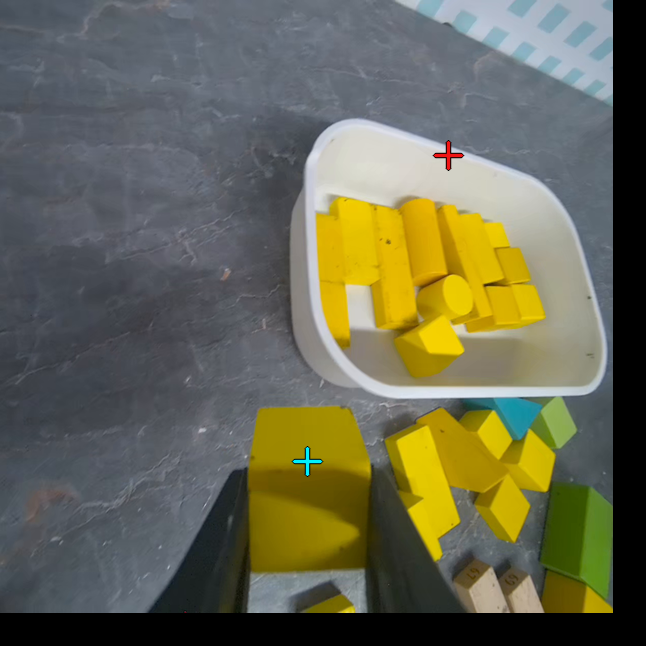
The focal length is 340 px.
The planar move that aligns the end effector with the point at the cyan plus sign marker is 0 cm right and 2 cm up.
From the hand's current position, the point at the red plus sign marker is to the right.
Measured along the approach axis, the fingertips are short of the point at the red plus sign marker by 20 cm.
